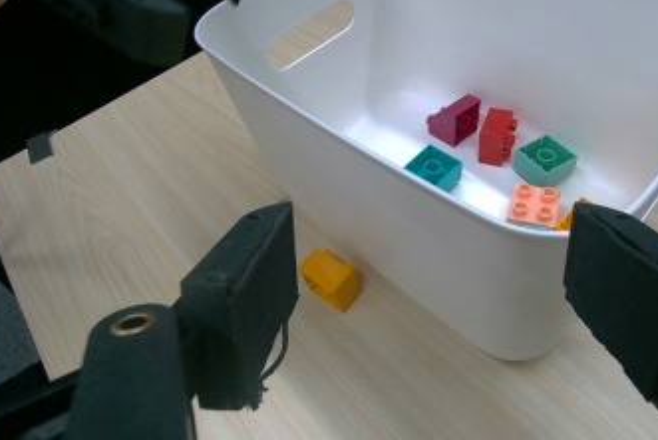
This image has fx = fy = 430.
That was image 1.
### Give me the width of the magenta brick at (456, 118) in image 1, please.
approx. 1.7 inches

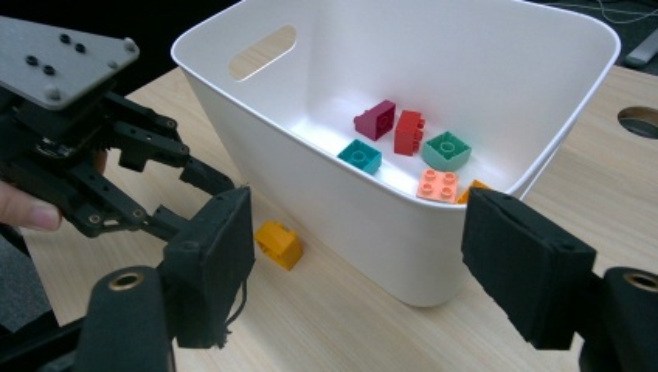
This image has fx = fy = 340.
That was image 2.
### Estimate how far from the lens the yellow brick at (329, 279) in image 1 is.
approx. 10.6 inches

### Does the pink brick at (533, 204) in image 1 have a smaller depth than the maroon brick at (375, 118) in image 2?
yes

